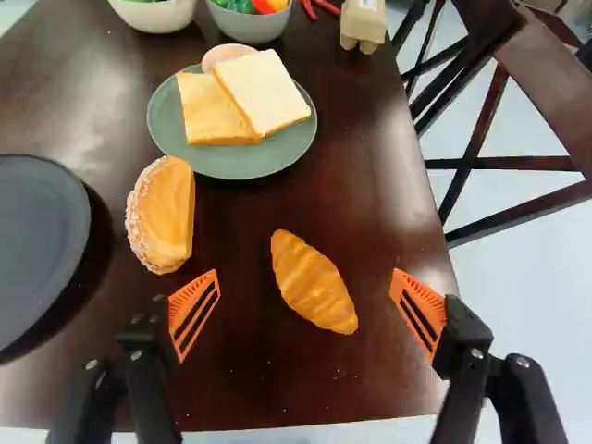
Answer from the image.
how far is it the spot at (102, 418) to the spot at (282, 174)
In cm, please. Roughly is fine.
30 centimetres

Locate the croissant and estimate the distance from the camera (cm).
(313, 283), 23 centimetres

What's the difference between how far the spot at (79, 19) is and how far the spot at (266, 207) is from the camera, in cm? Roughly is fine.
9 centimetres

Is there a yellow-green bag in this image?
no

